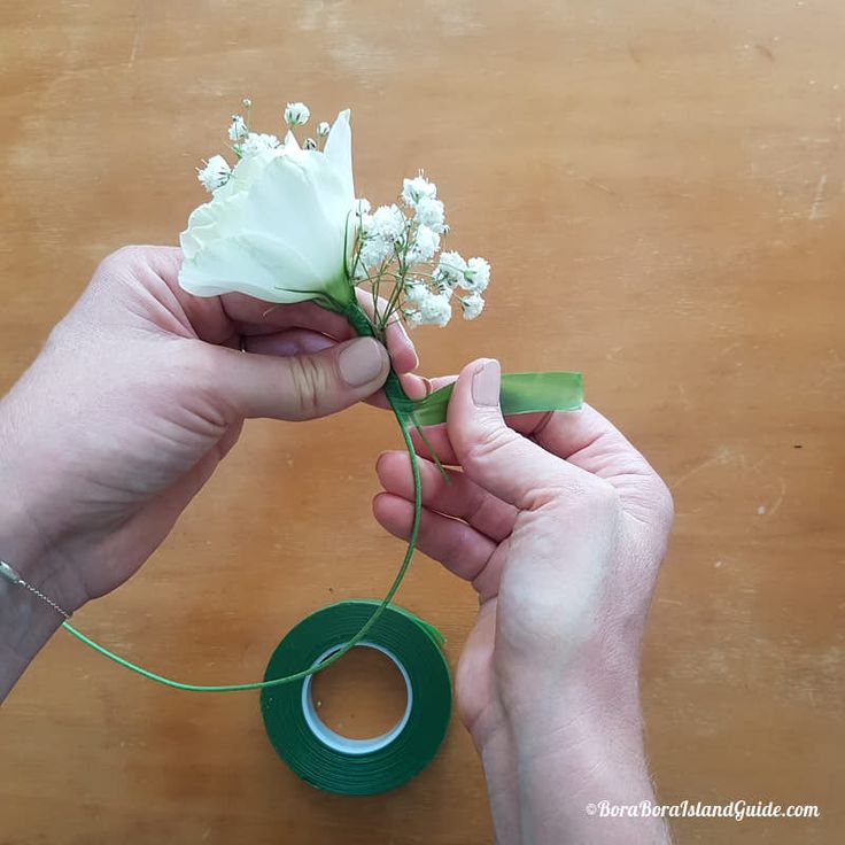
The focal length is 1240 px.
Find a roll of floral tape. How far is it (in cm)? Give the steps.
Position in the image: (343, 751)
Edge pixels: (304, 778), (415, 618)
Apparent size = √((415 - 304)² + (778 - 618)²) = 195 px
Actual size ≈ 7.6 cm
Depth = focal length × actual size / apparent size = 1240 × 7.6 / 195 = 48.3 cm
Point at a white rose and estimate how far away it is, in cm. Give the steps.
Position in the image: (278, 225)
Edge pixels: (195, 294), (351, 163)
Apparent size = √((351 - 195)² + (294 - 163)²) = 204 px
Actual size ≈ 6.2 cm
Depth = focal length × actual size / apparent size = 1240 × 6.2 / 204 = 37.7 cm
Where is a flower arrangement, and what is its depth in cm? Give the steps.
Position in the image: (342, 264)
Edge pixels: (232, 117), (448, 480)
Apparent size = √((448 - 232)² + (480 - 117)²) = 422 px
Actual size ≈ 13.1 cm
Depth = focal length × actual size / apparent size = 1240 × 13.1 / 422 = 38.5 cm
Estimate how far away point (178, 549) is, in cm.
50.4
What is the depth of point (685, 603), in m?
0.49
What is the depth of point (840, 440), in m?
0.50
